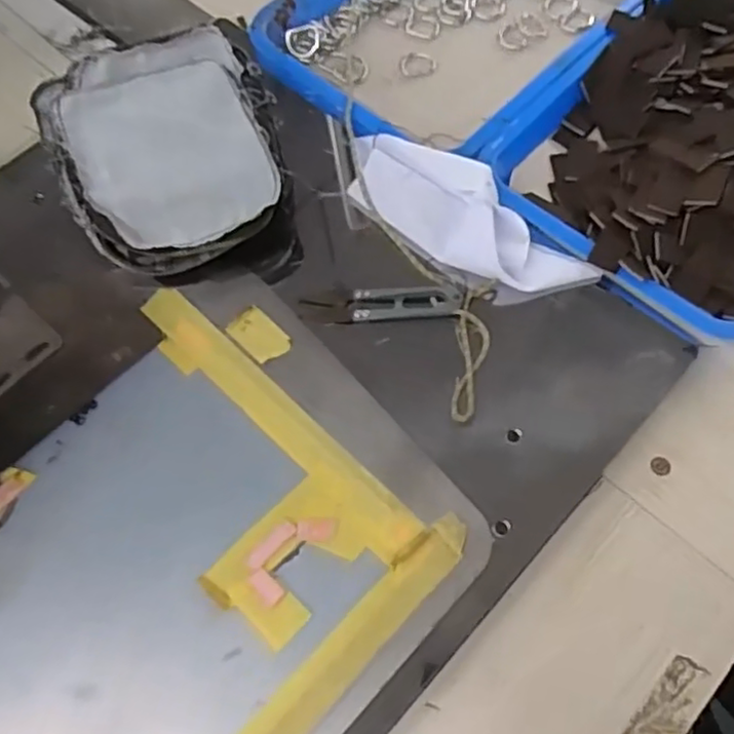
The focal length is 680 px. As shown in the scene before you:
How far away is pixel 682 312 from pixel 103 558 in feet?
1.202

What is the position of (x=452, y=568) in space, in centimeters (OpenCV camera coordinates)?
(4.6, 10.9, 36.2)

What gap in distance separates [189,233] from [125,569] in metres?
0.200

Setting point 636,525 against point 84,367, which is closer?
point 636,525

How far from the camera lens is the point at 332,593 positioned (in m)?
0.362

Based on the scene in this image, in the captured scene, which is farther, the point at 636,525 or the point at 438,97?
the point at 438,97

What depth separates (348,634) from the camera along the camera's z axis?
0.352 m

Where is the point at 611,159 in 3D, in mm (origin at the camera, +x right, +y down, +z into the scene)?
(175, -148, 479)

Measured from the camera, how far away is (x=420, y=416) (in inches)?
15.83

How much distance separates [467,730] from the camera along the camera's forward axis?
34.7 cm

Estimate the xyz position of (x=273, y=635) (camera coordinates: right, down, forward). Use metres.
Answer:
(-0.048, 0.140, 0.356)

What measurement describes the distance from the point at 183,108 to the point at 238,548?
0.285m

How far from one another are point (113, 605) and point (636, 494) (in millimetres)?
297

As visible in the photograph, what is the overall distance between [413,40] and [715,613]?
18.48 inches

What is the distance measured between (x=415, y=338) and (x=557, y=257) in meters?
0.107

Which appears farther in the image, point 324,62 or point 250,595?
point 324,62

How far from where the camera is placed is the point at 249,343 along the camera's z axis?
0.432 metres

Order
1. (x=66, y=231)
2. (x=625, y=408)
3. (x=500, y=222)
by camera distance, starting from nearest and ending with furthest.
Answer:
(x=625, y=408) → (x=500, y=222) → (x=66, y=231)

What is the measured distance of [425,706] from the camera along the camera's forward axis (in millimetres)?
354

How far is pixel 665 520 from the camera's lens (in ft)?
1.248

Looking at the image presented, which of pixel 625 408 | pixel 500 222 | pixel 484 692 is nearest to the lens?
pixel 484 692

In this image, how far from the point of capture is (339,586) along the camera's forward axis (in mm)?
364

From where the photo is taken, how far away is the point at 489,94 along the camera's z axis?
1.726 ft
